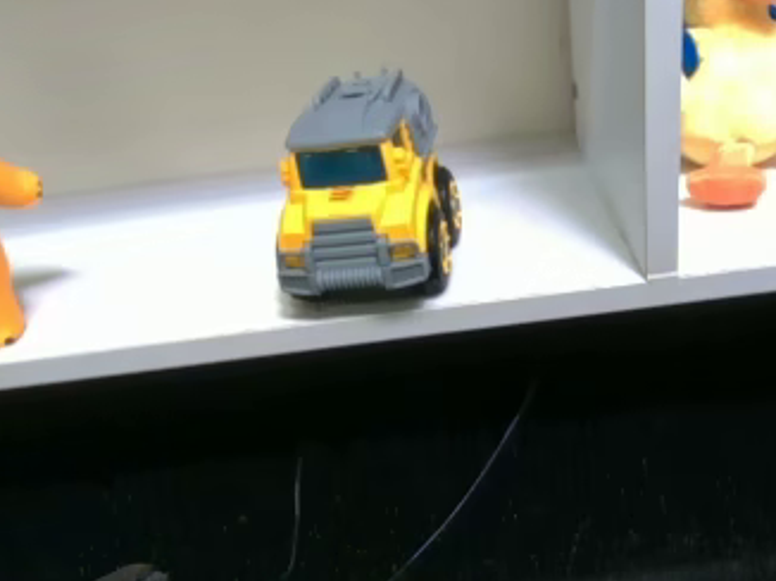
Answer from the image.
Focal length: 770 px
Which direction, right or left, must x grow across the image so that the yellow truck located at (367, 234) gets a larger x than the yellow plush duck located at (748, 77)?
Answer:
left
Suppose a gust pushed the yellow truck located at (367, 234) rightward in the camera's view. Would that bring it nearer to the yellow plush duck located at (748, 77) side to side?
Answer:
yes
